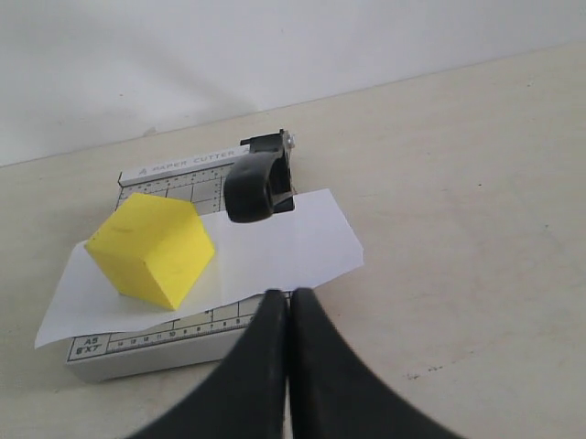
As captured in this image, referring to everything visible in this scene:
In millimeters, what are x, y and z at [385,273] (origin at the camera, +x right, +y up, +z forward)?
(82, -66, 383)

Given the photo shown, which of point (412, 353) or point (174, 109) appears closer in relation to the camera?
point (412, 353)

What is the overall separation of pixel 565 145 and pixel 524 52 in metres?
0.193

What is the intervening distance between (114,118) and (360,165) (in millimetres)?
347

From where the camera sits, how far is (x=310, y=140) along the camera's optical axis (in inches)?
21.50

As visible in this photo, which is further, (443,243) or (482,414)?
(443,243)

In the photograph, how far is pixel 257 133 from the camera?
22.92 inches

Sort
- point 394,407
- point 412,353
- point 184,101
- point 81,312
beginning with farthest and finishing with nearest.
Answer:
point 184,101
point 81,312
point 412,353
point 394,407

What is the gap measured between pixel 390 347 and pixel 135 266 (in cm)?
19.4

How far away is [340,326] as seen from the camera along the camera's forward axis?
35.5cm

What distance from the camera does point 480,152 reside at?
46.5 cm

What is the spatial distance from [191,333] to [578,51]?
555 mm

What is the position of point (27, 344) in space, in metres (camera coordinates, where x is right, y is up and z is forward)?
(-0.233, -0.134, 0.408)

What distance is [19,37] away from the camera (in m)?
0.539

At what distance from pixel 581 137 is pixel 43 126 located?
0.648 metres

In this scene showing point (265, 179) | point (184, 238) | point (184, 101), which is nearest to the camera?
point (265, 179)

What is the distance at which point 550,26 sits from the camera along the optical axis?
559 millimetres

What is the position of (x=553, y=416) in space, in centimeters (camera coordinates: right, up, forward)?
(16.2, -13.6, 27.9)

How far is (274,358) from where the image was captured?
0.273ft

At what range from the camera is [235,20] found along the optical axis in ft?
1.759

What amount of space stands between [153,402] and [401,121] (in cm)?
38.8

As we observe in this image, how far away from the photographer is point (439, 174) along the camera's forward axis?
456 mm

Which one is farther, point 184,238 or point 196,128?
point 196,128
